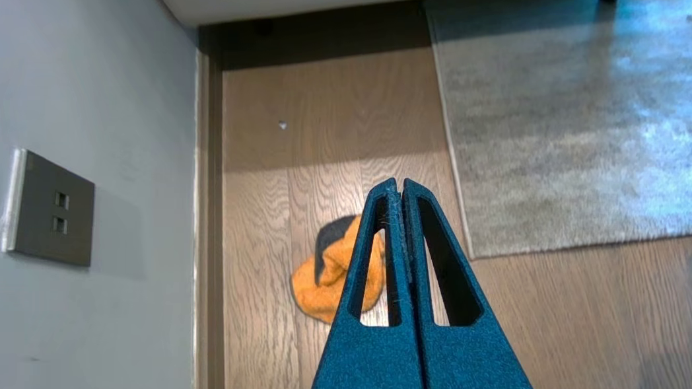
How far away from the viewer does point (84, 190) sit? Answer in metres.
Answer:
approx. 0.421 m
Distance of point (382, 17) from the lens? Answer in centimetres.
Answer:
approx. 84.0 cm
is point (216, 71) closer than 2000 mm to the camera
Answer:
yep
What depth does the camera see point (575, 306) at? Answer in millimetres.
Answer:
approx. 647 mm
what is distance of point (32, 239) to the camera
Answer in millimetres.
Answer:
approx. 349 mm
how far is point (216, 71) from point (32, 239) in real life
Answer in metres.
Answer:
approx. 0.535 m
